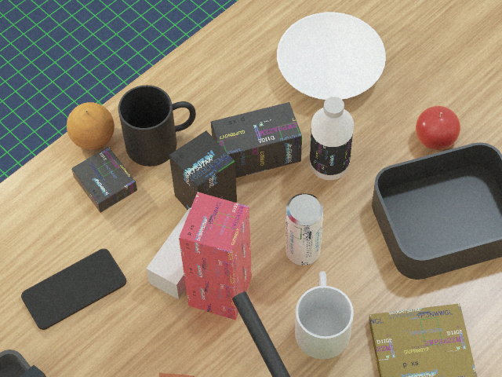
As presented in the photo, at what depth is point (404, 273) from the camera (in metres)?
1.797

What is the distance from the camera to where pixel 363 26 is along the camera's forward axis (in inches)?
78.69

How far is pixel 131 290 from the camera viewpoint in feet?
5.900

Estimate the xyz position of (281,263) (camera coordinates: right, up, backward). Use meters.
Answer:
(0.046, -0.114, -1.817)

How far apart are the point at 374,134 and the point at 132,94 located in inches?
15.47

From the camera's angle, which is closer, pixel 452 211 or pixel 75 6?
pixel 452 211

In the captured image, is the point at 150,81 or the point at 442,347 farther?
the point at 150,81

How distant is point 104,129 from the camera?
1881 mm

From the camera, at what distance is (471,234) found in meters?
1.833

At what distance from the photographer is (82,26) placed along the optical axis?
3.090 metres

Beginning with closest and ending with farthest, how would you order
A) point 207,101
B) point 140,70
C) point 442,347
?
point 442,347
point 207,101
point 140,70

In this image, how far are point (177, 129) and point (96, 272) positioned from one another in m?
0.271

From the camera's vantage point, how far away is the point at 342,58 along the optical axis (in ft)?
6.575

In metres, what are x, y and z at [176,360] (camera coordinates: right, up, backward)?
(-0.108, -0.250, -1.740)

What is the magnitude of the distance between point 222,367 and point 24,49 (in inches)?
61.14

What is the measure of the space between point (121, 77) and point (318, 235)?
137.2cm

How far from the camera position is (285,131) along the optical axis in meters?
1.848
